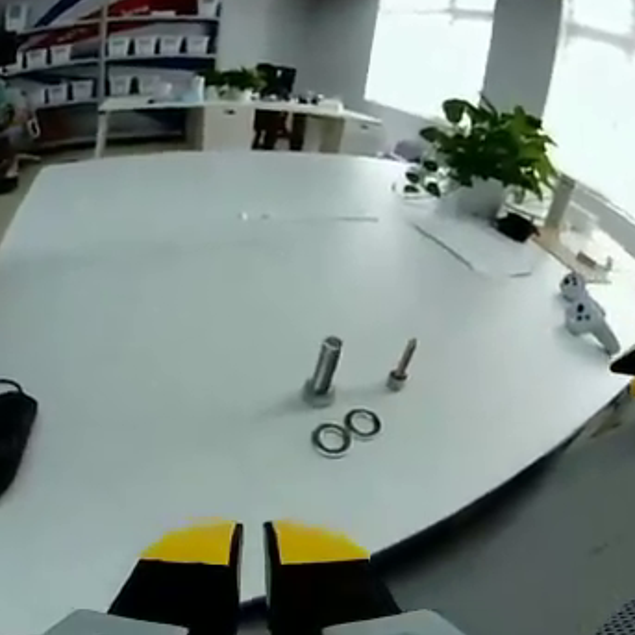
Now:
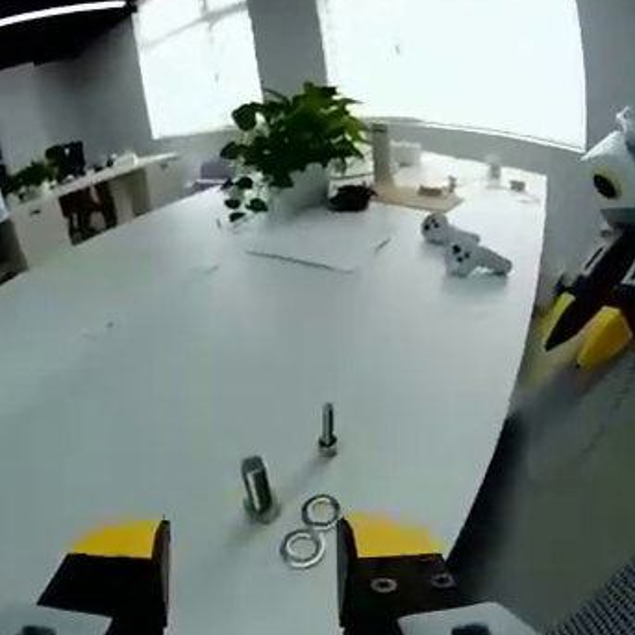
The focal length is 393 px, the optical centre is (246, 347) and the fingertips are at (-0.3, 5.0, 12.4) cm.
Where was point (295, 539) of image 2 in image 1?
[329, 431]
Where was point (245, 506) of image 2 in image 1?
[306, 383]
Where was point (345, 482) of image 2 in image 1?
[393, 415]
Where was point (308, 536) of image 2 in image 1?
[341, 434]
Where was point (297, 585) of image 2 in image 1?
[314, 468]
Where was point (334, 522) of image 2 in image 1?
[366, 438]
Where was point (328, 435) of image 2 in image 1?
[401, 370]
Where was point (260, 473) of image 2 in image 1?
[335, 353]
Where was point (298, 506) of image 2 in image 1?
[347, 409]
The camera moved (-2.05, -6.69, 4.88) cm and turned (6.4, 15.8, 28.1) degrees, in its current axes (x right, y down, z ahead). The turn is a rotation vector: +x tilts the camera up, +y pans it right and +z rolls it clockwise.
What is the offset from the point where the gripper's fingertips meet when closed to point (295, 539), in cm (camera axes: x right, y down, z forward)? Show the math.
In image 1: (329, 431)
Lens distortion: too large to triangulate
Depth by eye ≈ 29.6 cm
Right of the camera ≈ 4.0 cm
Down from the camera ≈ 15.9 cm
Offset = (right, down, depth) - fingertips = (4.0, 15.9, 29.6) - (-0.3, 5.0, 12.4) = (4.3, 10.9, 17.2) cm
If I closed now, would that point be between the fingertips? no
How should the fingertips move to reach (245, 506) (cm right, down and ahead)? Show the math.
In image 1: (306, 383)
Lens distortion: too large to triangulate
Depth by eye ≈ 32.4 cm
Right of the camera ≈ -0.1 cm
Down from the camera ≈ 13.9 cm
Offset = (right, down, depth) - fingertips = (-0.1, 13.9, 32.4) - (-0.3, 5.0, 12.4) = (0.2, 8.9, 20.0) cm
If I closed now, would that point be between the fingertips? no
